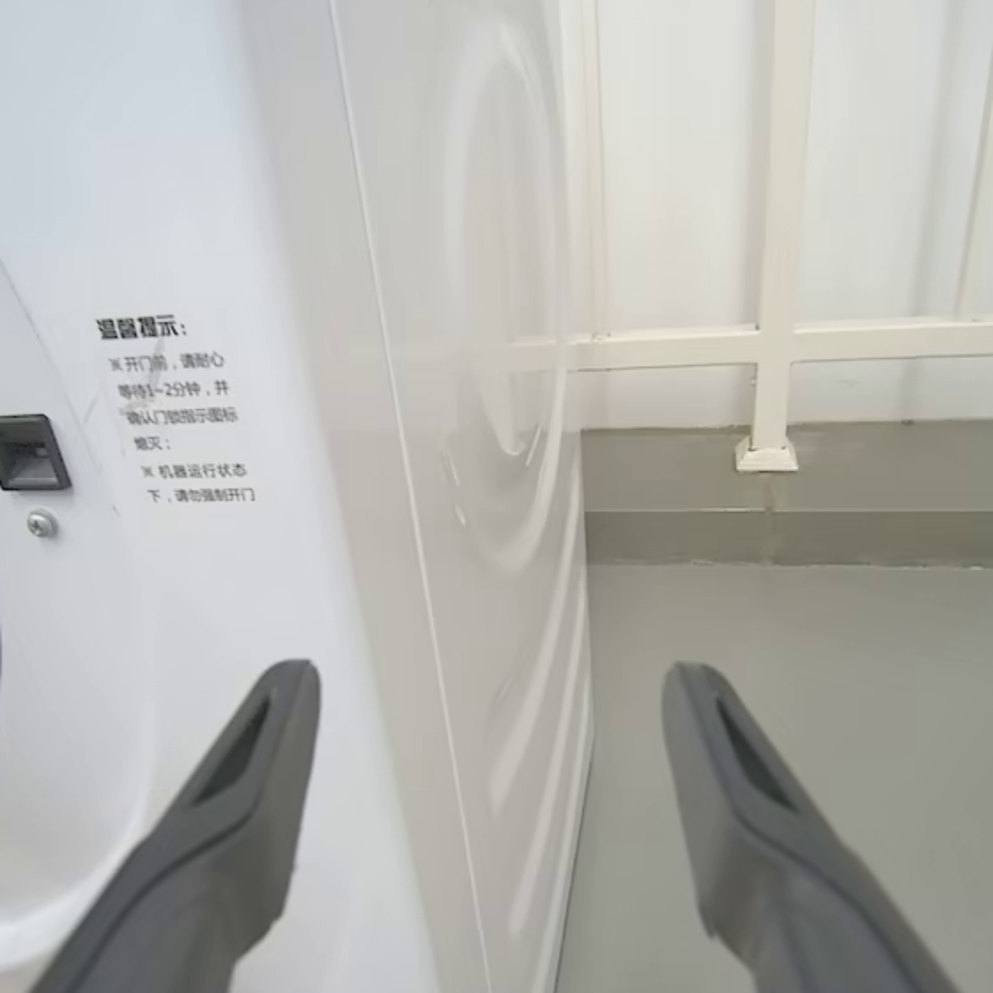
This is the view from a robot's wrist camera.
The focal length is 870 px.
the printed notice at x=183, y=407 max extent	0.046 m
